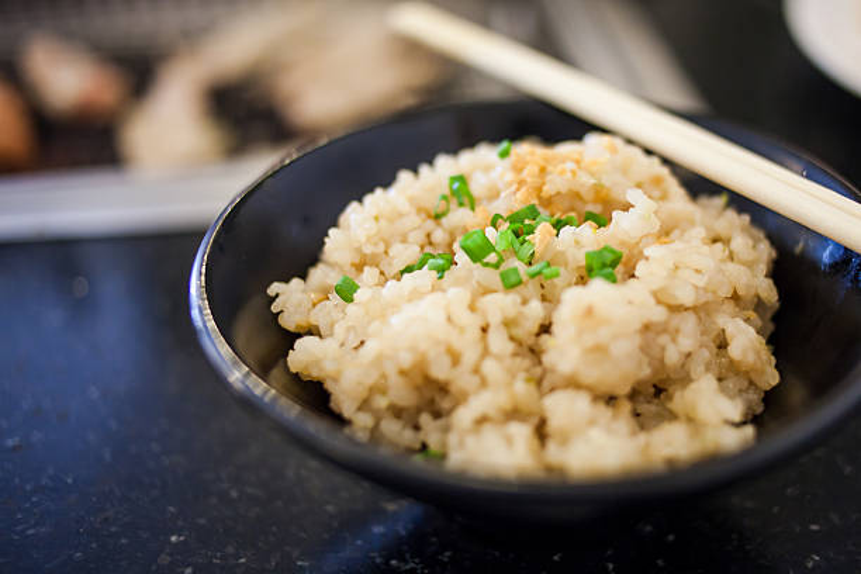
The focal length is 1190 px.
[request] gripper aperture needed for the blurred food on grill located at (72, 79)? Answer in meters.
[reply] 0.03 metres
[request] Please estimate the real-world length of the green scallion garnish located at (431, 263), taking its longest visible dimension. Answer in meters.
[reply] 0.01 metres
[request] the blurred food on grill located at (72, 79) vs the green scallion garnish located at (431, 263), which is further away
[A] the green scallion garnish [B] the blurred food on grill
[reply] B
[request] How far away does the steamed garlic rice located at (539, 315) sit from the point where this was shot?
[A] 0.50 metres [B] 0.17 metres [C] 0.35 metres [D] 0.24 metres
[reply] D
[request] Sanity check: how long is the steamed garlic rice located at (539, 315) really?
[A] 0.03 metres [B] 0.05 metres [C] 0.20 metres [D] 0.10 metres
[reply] D
